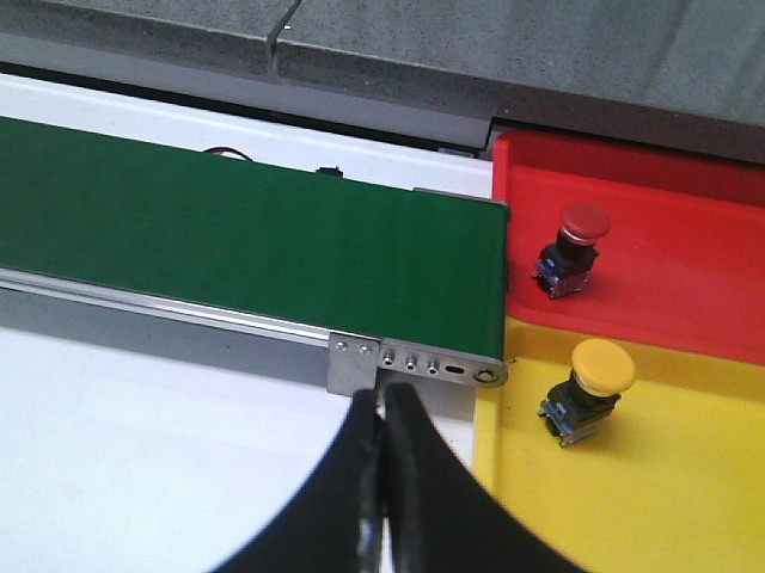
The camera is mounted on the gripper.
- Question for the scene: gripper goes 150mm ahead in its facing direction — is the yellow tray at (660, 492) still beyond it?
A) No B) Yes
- B) Yes
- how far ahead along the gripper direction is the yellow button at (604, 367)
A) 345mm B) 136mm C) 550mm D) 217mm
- D) 217mm
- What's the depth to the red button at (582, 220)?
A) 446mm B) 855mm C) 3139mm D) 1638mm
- A) 446mm
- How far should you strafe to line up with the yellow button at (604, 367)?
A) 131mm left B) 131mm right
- B) 131mm right
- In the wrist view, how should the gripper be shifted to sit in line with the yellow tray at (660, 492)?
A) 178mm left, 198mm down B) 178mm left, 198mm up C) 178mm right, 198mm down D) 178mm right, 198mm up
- C) 178mm right, 198mm down
